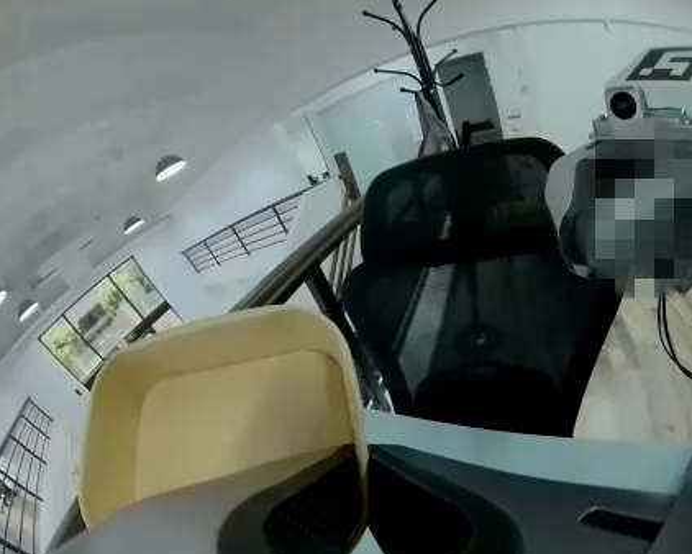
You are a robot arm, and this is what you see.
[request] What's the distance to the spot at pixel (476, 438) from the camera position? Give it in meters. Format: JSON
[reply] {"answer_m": 0.339}
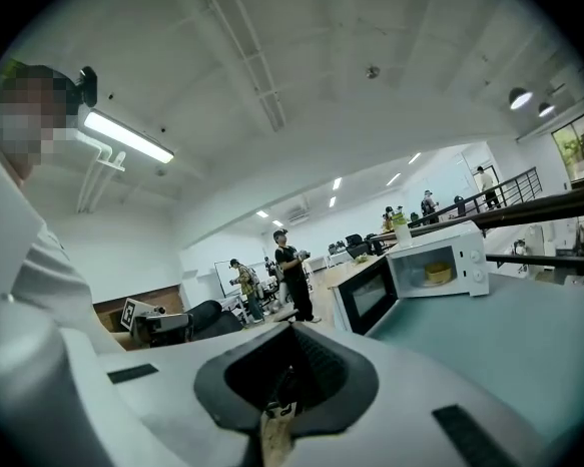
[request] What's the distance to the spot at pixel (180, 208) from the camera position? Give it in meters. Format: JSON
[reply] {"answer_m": 2.817}
